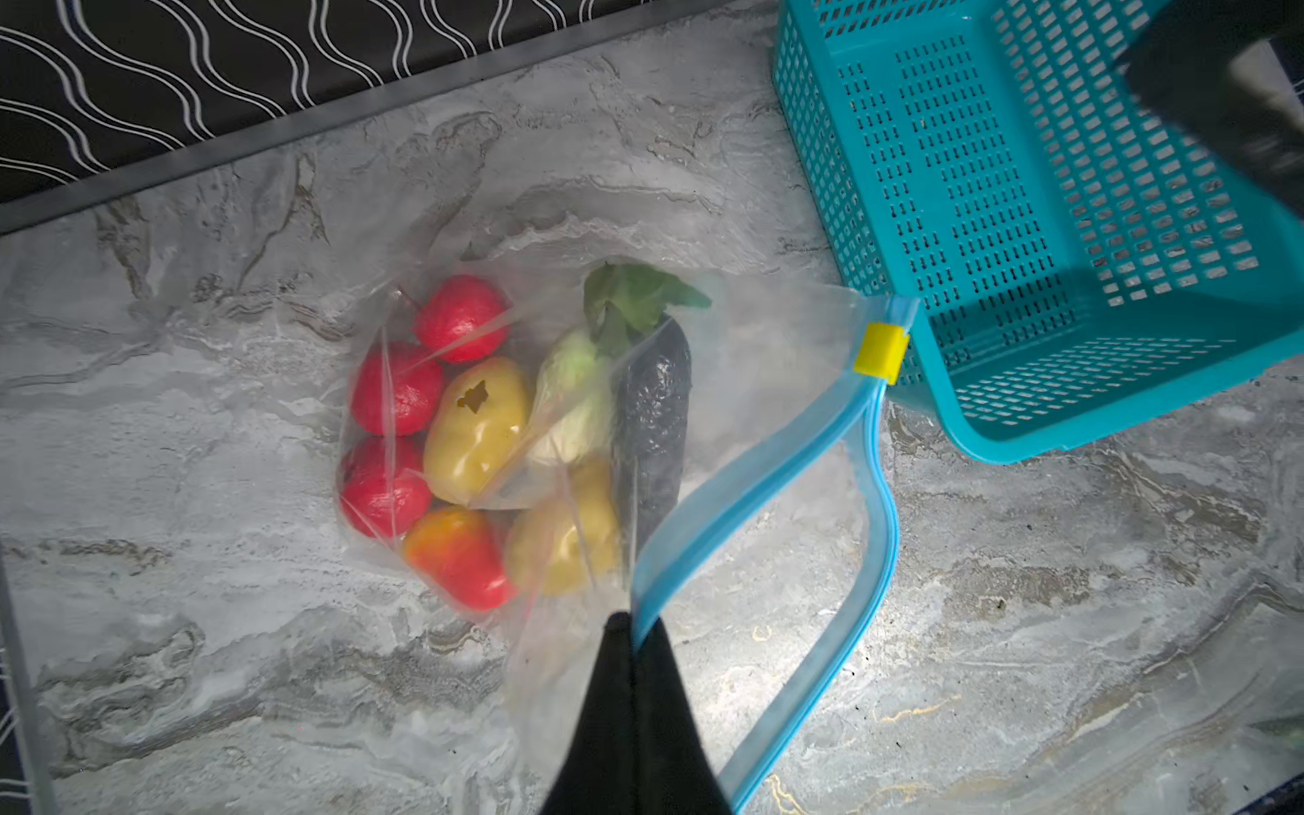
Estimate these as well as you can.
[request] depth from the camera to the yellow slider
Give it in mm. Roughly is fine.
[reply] 127
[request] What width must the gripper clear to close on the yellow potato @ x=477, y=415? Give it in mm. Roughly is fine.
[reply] 52
